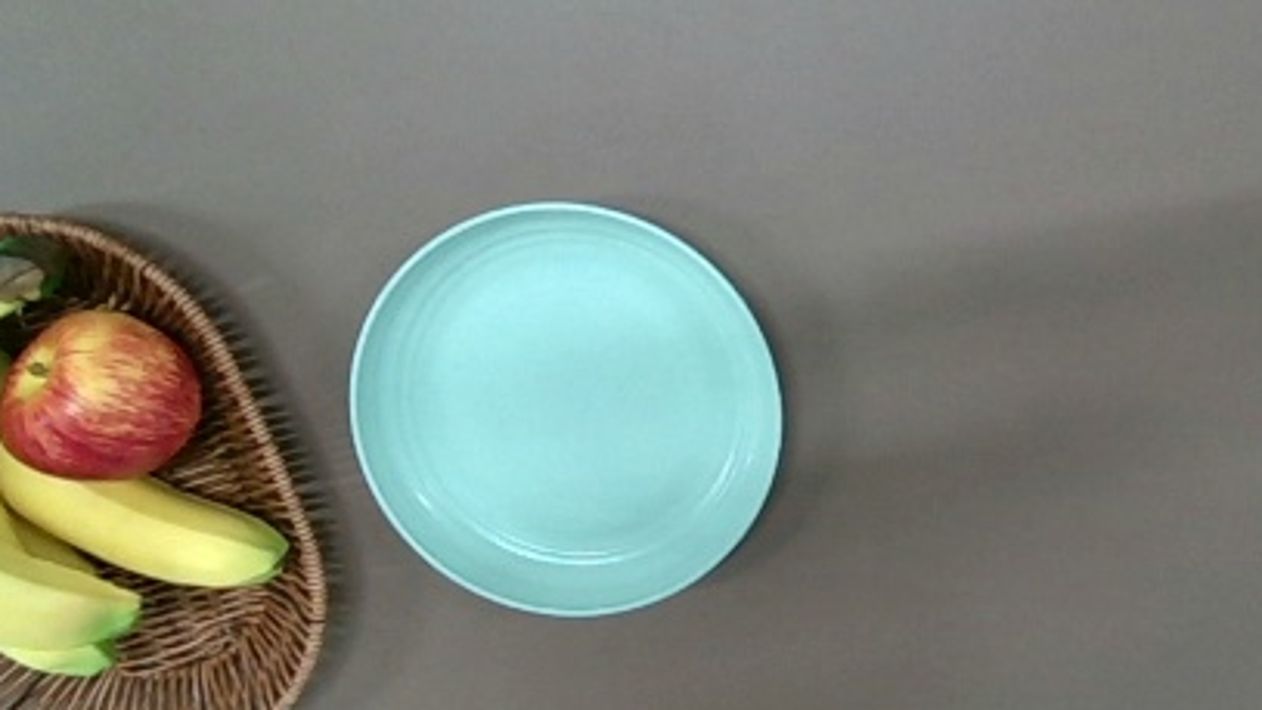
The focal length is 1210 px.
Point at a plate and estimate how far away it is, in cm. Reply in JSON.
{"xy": [565, 401], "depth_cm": 56.9}
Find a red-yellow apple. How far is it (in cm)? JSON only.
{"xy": [103, 398], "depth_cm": 50.4}
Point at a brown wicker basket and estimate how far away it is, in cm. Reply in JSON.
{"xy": [215, 665], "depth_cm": 60.0}
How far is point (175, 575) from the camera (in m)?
0.549
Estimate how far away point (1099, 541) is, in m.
0.590
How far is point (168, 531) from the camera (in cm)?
54.4
